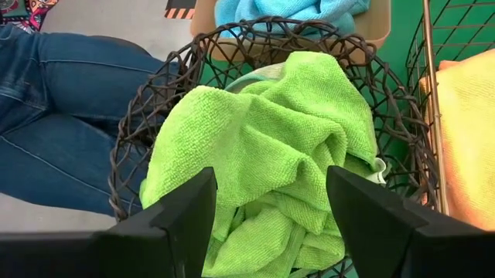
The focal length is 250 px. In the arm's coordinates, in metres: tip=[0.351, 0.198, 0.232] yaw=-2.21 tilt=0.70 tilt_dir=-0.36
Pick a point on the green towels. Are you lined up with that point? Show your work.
Green towels: at (263, 147)
Going straight down, the gripper lands at: (287, 197)
Error right in the picture ≈ -0.015 m
Error up in the picture ≈ 0.036 m
Picture right, in the arm's axes = (cos(yaw), sin(yaw)) = (cos(-2.21), sin(-2.21)) = (-0.597, -0.803)
Picture up, in the arm's axes = (-sin(yaw), cos(yaw)) = (0.803, -0.597)
Move = error right × picture right + error up × picture up = -0.015 × (-0.597, -0.803) + 0.036 × (0.803, -0.597) = (0.038, -0.009) m
Goal = tip + move = (0.351, 0.198) + (0.038, -0.009) = (0.389, 0.189) m
Distance to move = √(0.038² + (-0.009)²) = 0.039 m
Lined up (within 0.02 m)? 0.039 ≥ 0.02, so no
